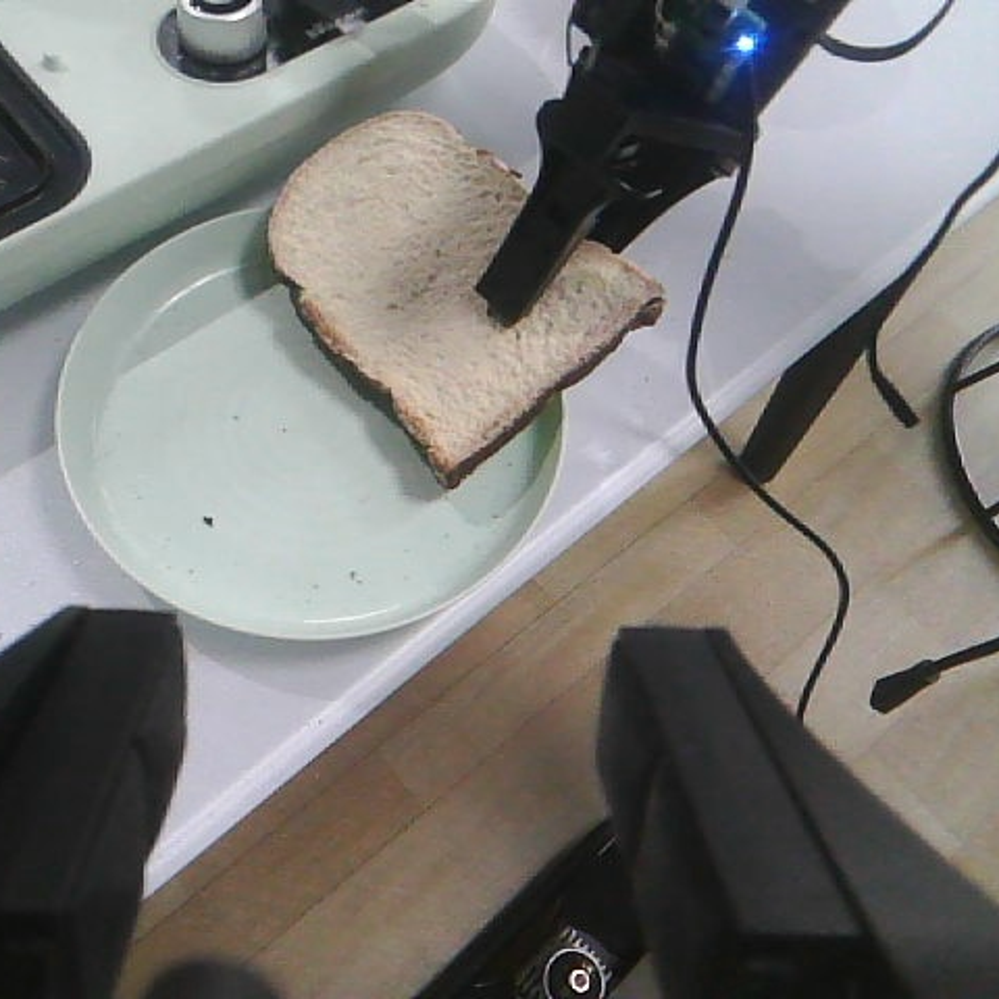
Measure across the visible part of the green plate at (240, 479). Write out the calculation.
Physical size ~ 17.5 cm
Edge pixels: (86, 324), (482, 577)
Size in the image = sqrt((482 - 86)**2 + (577 - 324)**2) = 470 px
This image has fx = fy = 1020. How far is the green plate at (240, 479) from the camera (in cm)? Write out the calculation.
Distance from the camera = focal length * physical size / size in the image = 1020 * 17.5 / 470 = 38.0 cm
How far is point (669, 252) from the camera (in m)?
0.45
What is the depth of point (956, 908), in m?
0.07
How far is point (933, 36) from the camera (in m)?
0.53
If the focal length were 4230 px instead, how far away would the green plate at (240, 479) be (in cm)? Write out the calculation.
Distance from the camera = focal length * physical size / size in the image = 4230 * 17.5 / 470 = 157.5 cm
